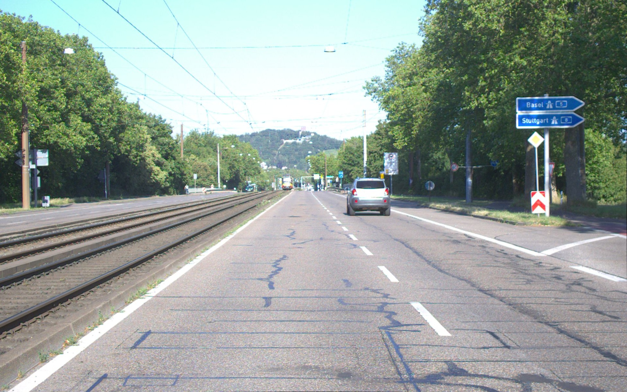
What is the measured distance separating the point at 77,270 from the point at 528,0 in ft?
100.0

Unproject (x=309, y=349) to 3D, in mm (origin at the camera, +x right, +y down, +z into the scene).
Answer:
(-15, 1433, 10233)

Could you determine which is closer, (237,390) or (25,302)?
(237,390)

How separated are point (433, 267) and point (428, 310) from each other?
6.89 metres

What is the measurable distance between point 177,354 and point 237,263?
1067 cm

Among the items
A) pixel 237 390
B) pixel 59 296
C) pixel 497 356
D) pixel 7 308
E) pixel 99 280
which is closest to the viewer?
pixel 237 390

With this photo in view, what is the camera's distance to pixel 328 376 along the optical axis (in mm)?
8875

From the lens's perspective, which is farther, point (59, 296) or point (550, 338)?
point (59, 296)

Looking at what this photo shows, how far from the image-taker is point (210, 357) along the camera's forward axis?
9690mm

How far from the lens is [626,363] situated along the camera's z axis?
950 centimetres

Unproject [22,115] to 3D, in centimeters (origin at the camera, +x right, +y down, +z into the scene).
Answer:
(-2064, -545, 7998)

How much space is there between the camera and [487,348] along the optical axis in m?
10.3

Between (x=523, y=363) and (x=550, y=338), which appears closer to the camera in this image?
(x=523, y=363)

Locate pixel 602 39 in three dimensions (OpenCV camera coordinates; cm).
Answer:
(1331, -691, 5114)

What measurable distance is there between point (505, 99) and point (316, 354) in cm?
4503

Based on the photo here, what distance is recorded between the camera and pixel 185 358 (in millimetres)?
9787

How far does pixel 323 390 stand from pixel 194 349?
7.27 ft

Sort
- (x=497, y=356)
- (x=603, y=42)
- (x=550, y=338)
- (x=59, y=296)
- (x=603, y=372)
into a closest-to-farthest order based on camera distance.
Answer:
(x=603, y=372)
(x=497, y=356)
(x=550, y=338)
(x=59, y=296)
(x=603, y=42)

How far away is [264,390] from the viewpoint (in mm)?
8246

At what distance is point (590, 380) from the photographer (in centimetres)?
867

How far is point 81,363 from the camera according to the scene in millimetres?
9423

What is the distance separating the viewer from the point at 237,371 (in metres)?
9.04

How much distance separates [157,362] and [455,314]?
454cm
